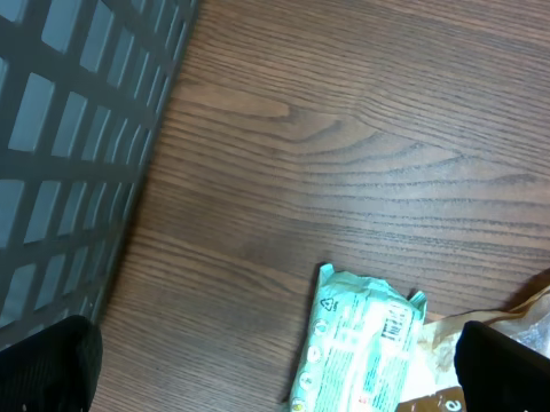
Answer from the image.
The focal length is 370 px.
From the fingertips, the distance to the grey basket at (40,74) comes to 11.0 cm.
